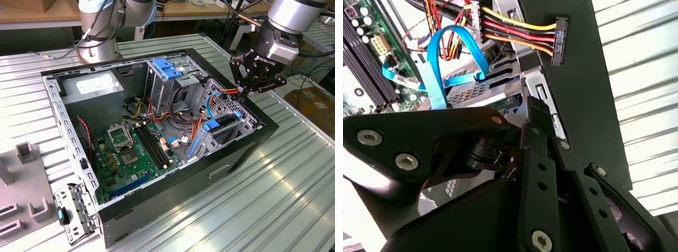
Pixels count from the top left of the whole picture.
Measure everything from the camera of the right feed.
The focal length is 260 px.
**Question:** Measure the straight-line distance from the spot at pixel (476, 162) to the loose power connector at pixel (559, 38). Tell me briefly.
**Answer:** Somewhere around 7.7 centimetres.

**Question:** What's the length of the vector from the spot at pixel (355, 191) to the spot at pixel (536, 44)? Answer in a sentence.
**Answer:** It comes to 11.6 centimetres.

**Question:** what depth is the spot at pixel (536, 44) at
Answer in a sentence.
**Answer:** It's 14.8 centimetres away.

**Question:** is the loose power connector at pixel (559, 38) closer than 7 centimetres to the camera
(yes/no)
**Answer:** no

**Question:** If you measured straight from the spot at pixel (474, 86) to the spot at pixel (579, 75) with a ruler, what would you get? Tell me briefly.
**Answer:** About 11.4 centimetres apart.

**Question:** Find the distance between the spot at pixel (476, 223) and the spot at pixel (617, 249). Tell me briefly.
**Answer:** About 4.1 centimetres.

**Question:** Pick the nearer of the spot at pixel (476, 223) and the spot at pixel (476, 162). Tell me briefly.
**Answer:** The spot at pixel (476, 223), it seems.

